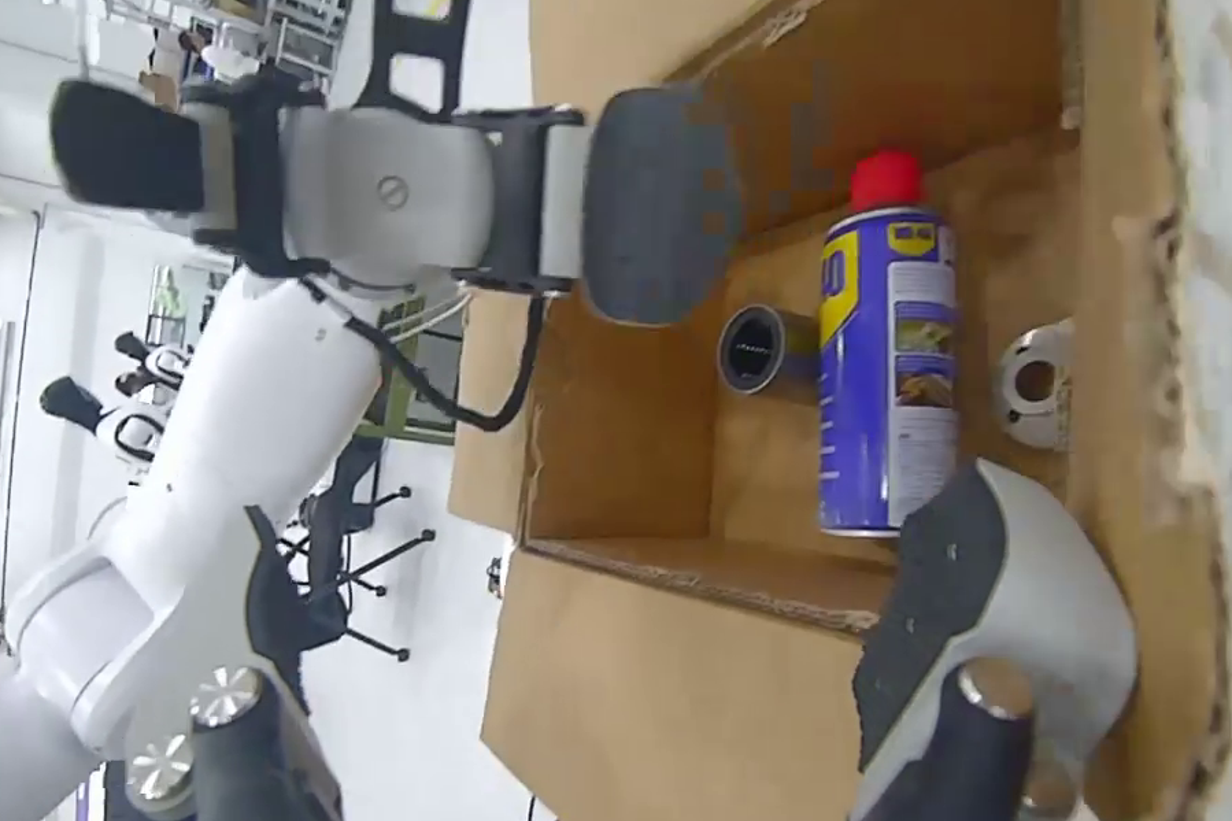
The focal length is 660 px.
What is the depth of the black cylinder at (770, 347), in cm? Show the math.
True span: about 4.8 cm
Endpoints: (764, 394), (776, 307)
Apparent span = sqrt((776 - 764)^2 + (394 - 307)^2) = 88 px
Distance = focal length * true span / apparent span = 660 * 4.8 / 88 = 36.0 cm
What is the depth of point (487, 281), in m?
0.196
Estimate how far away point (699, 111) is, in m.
0.160
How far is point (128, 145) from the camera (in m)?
0.124
